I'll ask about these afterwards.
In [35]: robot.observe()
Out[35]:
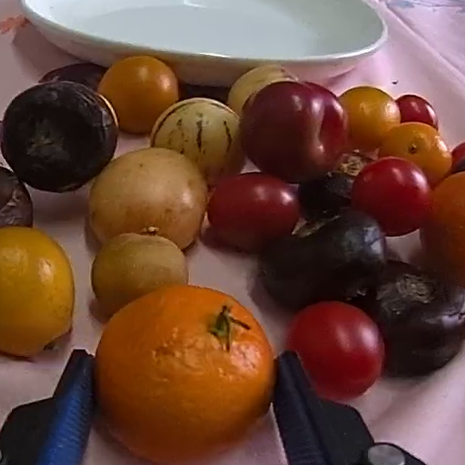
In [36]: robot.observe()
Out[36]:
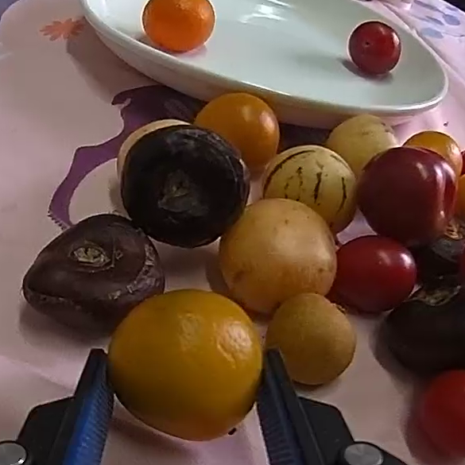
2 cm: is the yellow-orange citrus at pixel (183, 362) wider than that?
yes

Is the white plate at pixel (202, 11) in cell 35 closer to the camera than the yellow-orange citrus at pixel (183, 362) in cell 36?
no

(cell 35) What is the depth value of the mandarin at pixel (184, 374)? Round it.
10 cm

